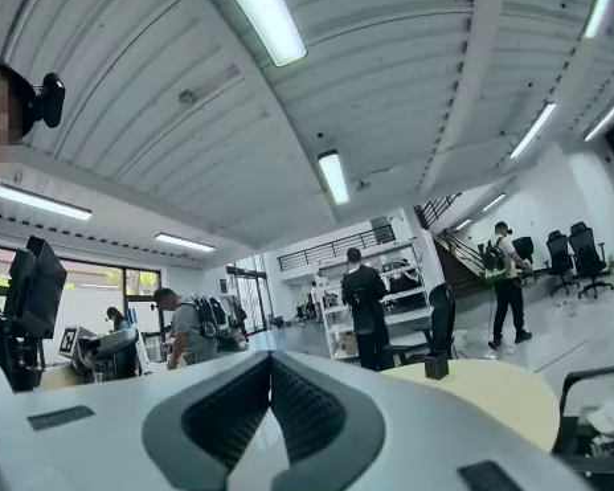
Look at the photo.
[request] Looking from the camera, how much further away is the point at <135, 275> than the point at <122, 170>? Round it.
[reply] 1.8 metres
[request] Which sits in front relative to the camera, the point at <447, 245> or the point at <434, 171>?
[reply] The point at <434, 171>
[request] Based on this photo, what's the distance between the point at <319, 254> and the point at <135, 275>? Round it.
[reply] 4.8 metres
[request] Any idea how far the point at <303, 180> is from the point at <98, 154>? Round it.
[reply] 2.4 metres
[request] Where along the depth axis is the point at <319, 254>, counting from the camera? Round it.
[reply] 6.0 metres
[request] How far is the point at <303, 180> from where the picture was taken? Round it.
[reply] 2.7 metres
[request] From the camera's point of view, is the point at <98, 154> more than 0.7 metres away? Return a boolean.
[reply] True
